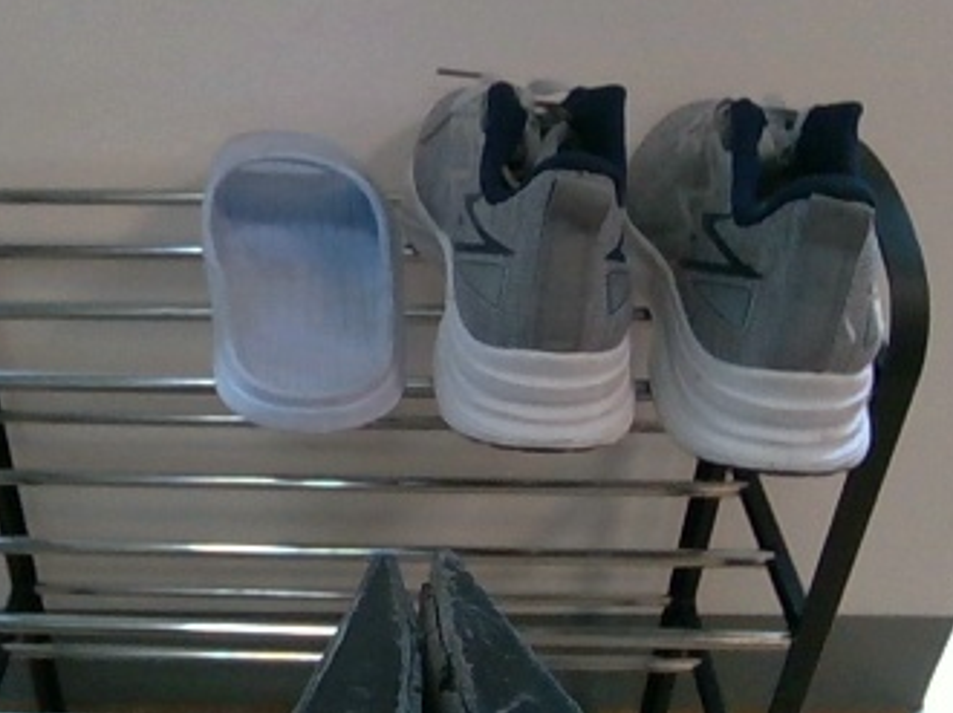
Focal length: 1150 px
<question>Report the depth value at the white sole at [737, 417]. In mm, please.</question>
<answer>Approximately 432 mm.</answer>
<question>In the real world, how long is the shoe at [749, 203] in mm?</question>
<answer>Approximately 152 mm.</answer>
